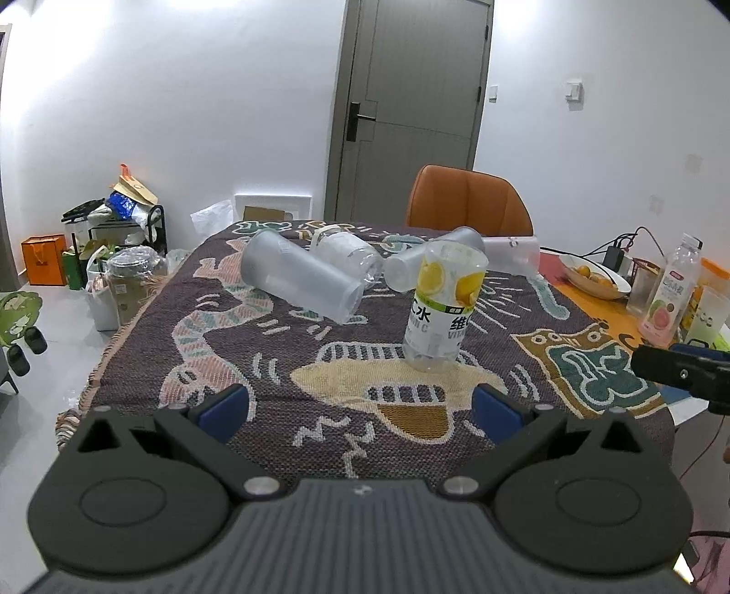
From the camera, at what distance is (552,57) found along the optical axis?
1049 mm

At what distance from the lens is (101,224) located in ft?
5.048

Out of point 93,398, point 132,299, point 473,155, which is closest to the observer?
point 93,398

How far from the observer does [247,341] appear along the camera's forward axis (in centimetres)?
35.6

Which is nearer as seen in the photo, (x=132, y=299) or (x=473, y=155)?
(x=132, y=299)

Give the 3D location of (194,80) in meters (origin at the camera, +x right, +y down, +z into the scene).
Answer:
(-0.937, -1.255, 1.417)

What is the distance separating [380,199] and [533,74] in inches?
45.27

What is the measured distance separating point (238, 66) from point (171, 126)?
51.3 centimetres

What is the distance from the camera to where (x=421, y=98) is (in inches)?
66.04

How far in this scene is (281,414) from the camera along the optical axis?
27.5cm

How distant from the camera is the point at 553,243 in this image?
1.263 metres

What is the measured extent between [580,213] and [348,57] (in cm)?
142.8

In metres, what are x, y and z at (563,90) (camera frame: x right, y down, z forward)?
(0.862, -0.921, 1.044)

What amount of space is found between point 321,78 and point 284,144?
0.434 m

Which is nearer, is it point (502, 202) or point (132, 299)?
point (502, 202)

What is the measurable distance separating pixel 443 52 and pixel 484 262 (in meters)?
1.939

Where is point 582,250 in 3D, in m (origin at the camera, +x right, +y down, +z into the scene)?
(0.842, -0.212, 1.089)

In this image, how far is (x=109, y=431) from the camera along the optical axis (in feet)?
0.228

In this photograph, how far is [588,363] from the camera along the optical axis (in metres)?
0.379

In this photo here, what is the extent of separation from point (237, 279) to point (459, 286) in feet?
1.061

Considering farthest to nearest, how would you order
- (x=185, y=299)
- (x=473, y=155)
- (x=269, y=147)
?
(x=473, y=155) > (x=269, y=147) > (x=185, y=299)

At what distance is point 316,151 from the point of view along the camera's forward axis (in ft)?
5.788

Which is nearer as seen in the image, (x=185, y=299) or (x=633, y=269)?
(x=185, y=299)
